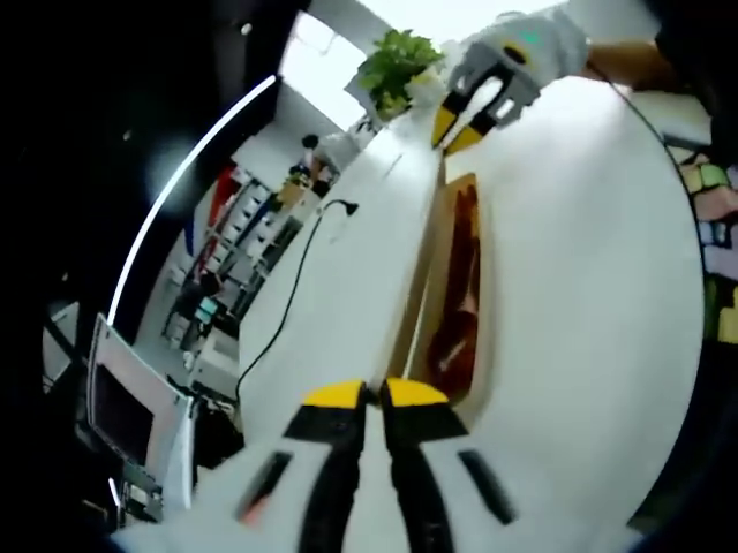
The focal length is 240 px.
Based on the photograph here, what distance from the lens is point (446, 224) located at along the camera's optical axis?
0.25 meters

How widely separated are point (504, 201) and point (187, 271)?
5497 mm

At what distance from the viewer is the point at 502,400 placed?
0.385ft

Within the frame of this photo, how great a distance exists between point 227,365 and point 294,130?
4739 mm

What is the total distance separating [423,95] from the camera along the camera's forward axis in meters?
0.72

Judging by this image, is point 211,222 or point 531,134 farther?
point 211,222

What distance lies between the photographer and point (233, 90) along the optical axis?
2.39 m

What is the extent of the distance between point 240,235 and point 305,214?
2.48 m

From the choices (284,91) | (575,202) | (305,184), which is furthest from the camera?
(284,91)

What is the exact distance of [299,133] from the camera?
175.00 inches

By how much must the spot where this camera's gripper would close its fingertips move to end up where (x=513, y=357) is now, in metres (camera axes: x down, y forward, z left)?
(0.004, 0.005, -0.090)

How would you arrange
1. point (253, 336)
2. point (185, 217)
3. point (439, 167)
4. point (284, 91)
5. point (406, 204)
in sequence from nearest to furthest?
point (439, 167) < point (406, 204) < point (253, 336) < point (284, 91) < point (185, 217)

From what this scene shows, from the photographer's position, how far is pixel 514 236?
18.1cm

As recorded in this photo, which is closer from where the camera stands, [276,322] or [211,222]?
[276,322]

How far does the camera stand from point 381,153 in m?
0.78

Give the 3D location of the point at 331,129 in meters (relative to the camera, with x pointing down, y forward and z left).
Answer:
(-2.701, 3.915, 0.838)

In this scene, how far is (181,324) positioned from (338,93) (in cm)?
512.6

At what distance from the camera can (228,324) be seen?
339.2cm

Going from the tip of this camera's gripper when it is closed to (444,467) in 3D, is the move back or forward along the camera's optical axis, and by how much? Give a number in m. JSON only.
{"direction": "back", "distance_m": 0.079}

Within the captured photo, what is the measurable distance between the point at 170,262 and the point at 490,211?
566.2 centimetres

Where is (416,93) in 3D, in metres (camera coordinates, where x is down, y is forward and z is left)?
(-0.698, 0.740, -0.159)

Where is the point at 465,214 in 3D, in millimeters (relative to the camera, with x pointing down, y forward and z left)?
(-60, 233, -92)

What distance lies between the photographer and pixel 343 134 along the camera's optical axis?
2466mm

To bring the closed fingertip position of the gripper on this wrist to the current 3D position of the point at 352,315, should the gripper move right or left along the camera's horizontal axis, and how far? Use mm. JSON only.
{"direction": "left", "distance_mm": 28}

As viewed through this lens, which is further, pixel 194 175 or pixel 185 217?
pixel 185 217

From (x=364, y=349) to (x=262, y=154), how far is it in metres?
5.48

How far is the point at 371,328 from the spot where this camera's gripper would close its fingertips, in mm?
133
